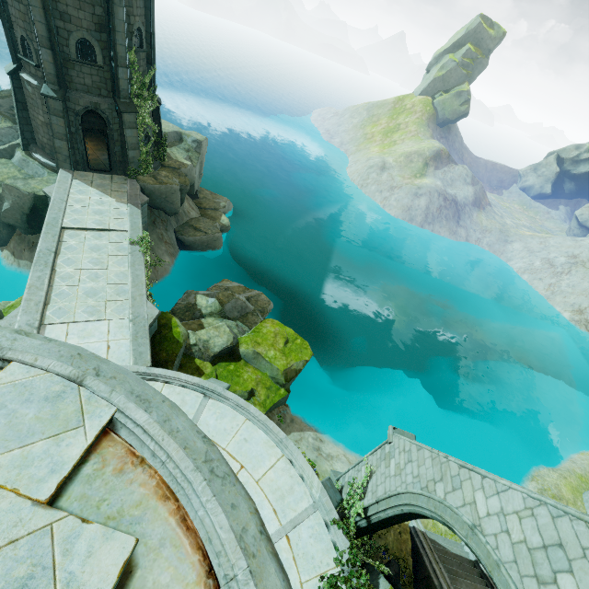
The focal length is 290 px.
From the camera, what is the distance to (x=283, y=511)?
29.3ft

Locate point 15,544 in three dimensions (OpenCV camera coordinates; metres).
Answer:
(-1.56, 1.40, 1.64)

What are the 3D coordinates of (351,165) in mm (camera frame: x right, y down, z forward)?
(9868, -22543, 51344)

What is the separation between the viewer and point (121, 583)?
172cm

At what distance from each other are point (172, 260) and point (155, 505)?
22.1 metres

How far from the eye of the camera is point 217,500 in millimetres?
2064

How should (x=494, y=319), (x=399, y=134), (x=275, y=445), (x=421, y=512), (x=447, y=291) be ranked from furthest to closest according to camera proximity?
(x=399, y=134) > (x=447, y=291) > (x=494, y=319) > (x=275, y=445) > (x=421, y=512)

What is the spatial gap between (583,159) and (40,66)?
80.5 metres

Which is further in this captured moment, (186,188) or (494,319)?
(494,319)

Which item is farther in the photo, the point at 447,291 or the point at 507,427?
the point at 447,291

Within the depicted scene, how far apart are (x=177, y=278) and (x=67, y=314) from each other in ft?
34.5

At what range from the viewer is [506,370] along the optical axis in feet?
95.0

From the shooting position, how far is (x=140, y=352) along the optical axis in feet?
36.0

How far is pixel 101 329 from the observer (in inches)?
449

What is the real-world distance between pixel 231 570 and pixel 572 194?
8059cm

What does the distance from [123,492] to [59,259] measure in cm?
1477

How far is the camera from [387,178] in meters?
44.5

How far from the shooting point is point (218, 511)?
2018 mm

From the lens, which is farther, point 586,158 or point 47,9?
point 586,158

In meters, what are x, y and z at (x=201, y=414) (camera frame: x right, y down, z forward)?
(-3.22, 4.14, 10.16)

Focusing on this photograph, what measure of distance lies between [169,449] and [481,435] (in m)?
23.7

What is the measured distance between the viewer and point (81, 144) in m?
17.5

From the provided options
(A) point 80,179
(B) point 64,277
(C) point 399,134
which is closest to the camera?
(B) point 64,277
